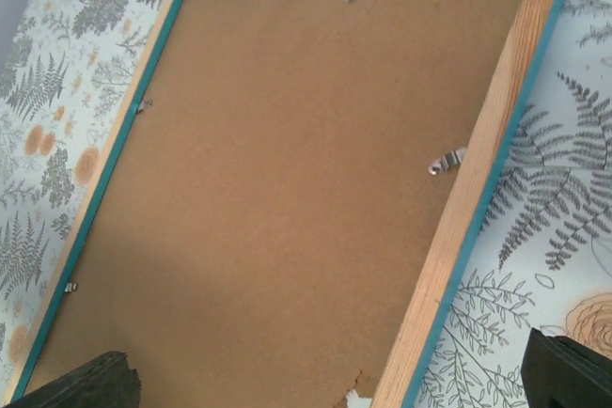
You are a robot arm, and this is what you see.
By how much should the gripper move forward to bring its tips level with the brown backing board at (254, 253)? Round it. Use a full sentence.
The fingertips would come level with the brown backing board at (254, 253) after a forward move of 16 cm.
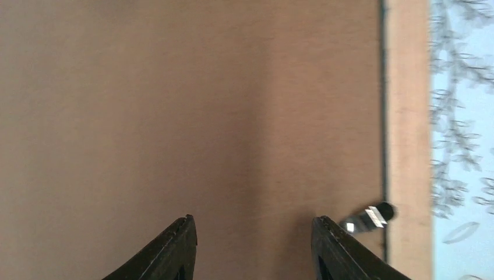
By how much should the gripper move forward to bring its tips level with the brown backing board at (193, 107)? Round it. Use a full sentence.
The fingertips would come level with the brown backing board at (193, 107) after a forward move of 5 cm.
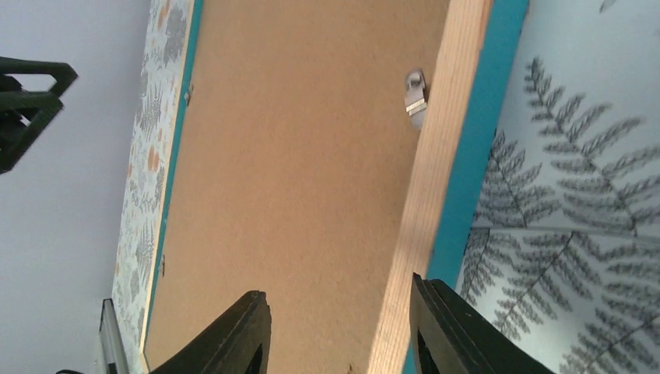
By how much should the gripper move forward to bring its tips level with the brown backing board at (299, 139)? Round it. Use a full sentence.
The fingertips would come level with the brown backing board at (299, 139) after a forward move of 10 cm.
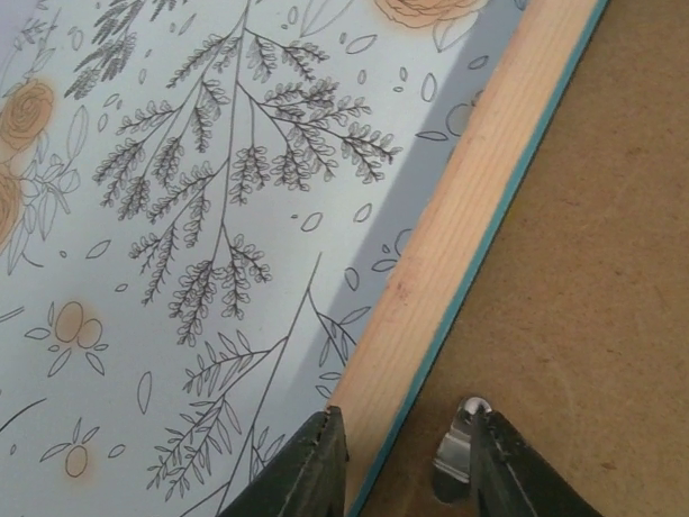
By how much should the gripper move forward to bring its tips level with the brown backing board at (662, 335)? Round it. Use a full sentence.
The fingertips would come level with the brown backing board at (662, 335) after a forward move of 1 cm.
